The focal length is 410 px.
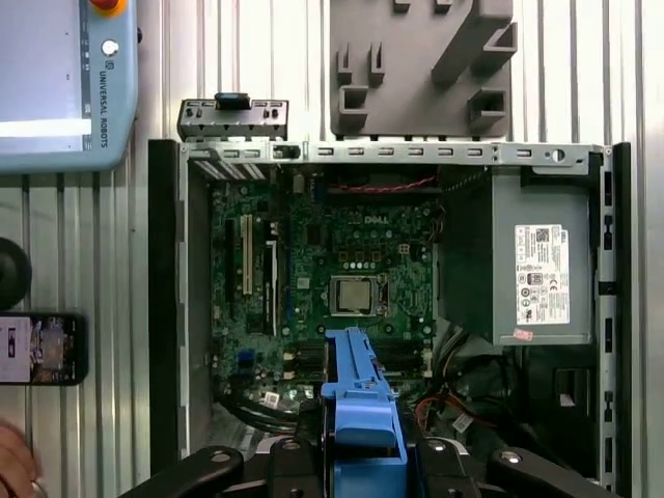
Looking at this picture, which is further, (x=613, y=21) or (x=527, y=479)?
(x=613, y=21)

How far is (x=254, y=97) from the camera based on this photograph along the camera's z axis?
46.9cm

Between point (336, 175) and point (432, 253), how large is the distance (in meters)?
0.191

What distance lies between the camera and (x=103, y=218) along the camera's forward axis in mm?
462

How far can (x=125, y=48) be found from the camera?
421 mm

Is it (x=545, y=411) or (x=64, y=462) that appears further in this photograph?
(x=64, y=462)

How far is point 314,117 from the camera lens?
47.1 cm

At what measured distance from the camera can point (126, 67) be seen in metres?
0.421

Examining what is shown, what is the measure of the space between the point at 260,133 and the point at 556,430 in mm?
395

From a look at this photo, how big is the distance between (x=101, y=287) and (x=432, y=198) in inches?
15.22

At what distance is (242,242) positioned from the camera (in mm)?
446

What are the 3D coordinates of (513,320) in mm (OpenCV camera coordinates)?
(140, 51, 317)

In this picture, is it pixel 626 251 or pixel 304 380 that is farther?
pixel 304 380

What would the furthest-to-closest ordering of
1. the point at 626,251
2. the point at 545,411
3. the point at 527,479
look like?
1. the point at 545,411
2. the point at 626,251
3. the point at 527,479

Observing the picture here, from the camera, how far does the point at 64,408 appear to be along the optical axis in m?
0.461

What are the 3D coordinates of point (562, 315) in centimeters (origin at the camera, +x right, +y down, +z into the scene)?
(18.0, 4.8, 31.8)

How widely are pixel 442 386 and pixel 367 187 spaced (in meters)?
0.249

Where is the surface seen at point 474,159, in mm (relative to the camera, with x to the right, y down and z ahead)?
(105, -70, 301)

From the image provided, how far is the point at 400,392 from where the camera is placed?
0.455 metres

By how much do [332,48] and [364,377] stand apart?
41.2 cm

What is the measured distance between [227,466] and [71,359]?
44.0 centimetres

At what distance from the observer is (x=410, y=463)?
0.383 feet

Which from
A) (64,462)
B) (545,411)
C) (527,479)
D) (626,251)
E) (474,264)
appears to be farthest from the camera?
(64,462)
